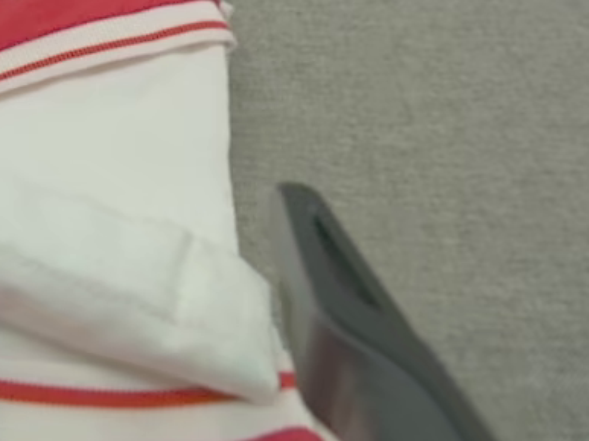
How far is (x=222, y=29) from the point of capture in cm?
19.9

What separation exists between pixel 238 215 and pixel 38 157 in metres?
0.050

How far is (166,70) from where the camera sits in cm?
19.1

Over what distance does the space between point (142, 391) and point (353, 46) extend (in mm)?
130

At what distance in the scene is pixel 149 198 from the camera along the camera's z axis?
16.8cm

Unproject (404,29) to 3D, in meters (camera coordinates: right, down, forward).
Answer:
(0.033, -0.059, 0.239)

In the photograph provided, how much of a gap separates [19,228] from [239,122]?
0.079m

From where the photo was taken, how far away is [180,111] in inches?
7.26

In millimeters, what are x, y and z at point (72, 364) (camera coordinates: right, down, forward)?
(-44, 29, 144)

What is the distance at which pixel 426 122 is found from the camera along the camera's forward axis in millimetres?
209

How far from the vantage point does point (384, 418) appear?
77 millimetres

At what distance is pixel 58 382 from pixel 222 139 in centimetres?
7.1

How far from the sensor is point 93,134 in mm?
177

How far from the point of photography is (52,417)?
0.139m

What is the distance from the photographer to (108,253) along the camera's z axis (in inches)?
5.59

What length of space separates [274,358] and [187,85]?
78 millimetres

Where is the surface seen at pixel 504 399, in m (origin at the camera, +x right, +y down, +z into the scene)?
(0.039, 0.034, 0.157)

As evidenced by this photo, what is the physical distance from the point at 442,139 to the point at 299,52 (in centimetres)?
5.1
